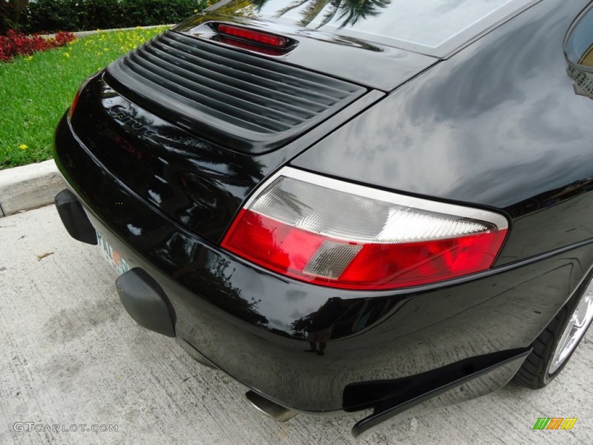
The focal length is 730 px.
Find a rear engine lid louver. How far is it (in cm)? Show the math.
Location: (227, 91)
Opposite edges: (108, 70), (359, 97)
Size in the image = √((359 - 108)² + (97 - 70)²) = 252 px
Physical size ≈ 57.0 cm
Depth = focal length · physical size / size in the image = 730 · 57.0 / 252 = 165.1 cm
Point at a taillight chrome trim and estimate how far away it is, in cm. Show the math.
Location: (383, 196)
Opposite edges: (267, 178), (505, 218)
Size in the image = √((505 - 267)² + (218 - 178)²) = 241 px
Physical size ≈ 46.5 cm
Depth = focal length · physical size / size in the image = 730 · 46.5 / 241 = 140.9 cm
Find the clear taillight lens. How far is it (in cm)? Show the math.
Location: (361, 233)
Opposite edges: (233, 224), (501, 245)
Size in the image = √((501 - 233)² + (245 - 224)²) = 269 px
Physical size ≈ 51.7 cm
Depth = focal length · physical size / size in the image = 730 · 51.7 / 269 = 140.3 cm
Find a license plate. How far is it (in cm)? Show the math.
Location: (112, 255)
Opposite edges: (95, 230), (125, 272)
Size in the image = √((125 - 95)² + (272 - 230)²) = 52 px
Physical size ≈ 13.0 cm
Depth = focal length · physical size / size in the image = 730 · 13.0 / 52 = 182.5 cm
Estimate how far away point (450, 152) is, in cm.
142.4
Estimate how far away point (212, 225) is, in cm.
148.9
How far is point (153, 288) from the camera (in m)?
1.59
